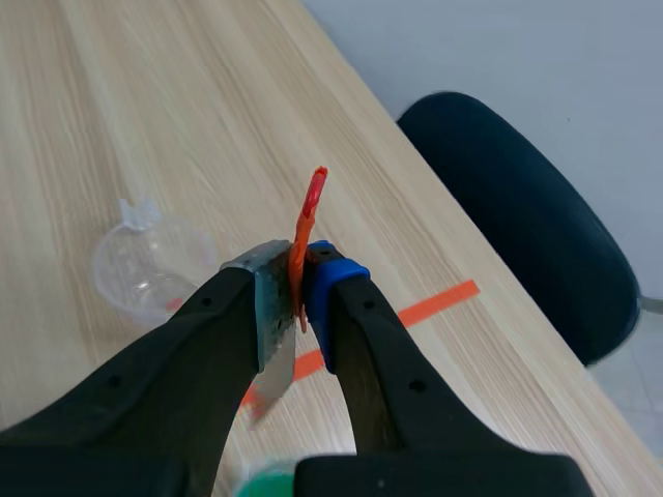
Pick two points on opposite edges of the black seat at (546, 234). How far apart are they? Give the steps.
Actual span ≈ 40.6 cm
Edge pixels: (438, 94), (626, 337)
Apparent span = √((626 − 438)² + (337 − 94)²) = 307 px
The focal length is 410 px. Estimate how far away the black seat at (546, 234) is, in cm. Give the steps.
Distance from the camera = focal length × actual span / apparent span = 410 × 40.6 / 307 = 54.2 cm
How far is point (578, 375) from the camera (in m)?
0.467
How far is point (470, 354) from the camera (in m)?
0.448
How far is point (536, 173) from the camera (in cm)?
54.6
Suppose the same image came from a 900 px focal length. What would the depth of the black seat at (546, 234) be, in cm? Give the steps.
Distance from the camera = focal length × actual span / apparent span = 900 × 40.6 / 307 = 119.0 cm
